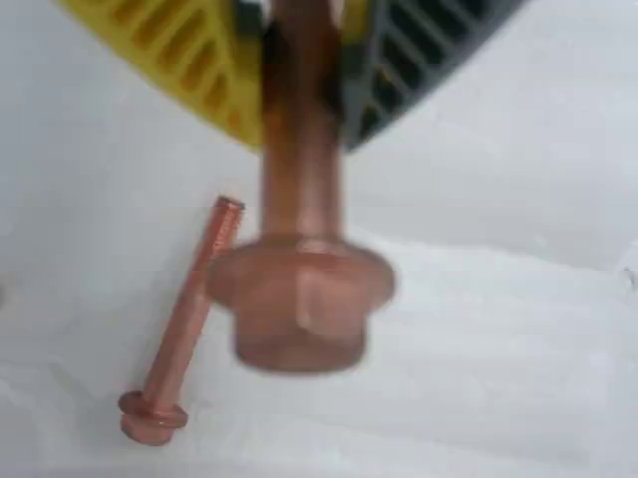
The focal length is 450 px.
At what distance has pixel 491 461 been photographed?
24.1 centimetres

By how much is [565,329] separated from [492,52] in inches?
7.00

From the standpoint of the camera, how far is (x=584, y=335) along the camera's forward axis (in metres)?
0.252

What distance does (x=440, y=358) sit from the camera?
25.5 centimetres

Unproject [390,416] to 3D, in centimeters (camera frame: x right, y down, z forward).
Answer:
(4.5, 10.1, 25.0)

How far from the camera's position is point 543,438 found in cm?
24.2

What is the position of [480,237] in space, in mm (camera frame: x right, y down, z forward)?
(102, 3, 269)

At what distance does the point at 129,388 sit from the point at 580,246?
0.901ft

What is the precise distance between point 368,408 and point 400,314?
0.055 meters

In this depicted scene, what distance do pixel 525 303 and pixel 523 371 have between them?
0.038 meters

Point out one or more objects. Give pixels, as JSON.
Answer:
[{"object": "held bolt", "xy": [299, 289]}]

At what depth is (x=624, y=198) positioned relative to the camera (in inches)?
10.53

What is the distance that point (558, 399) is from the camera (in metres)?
0.245

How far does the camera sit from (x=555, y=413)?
0.244m

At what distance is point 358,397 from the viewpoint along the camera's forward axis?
0.254 meters
